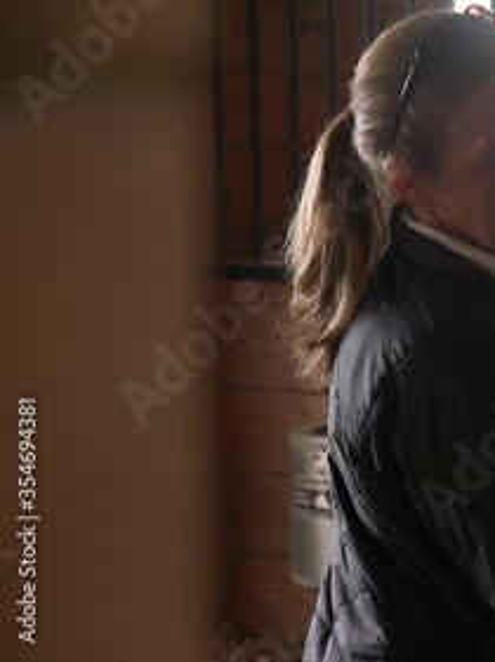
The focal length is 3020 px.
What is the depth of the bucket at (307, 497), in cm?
527.9
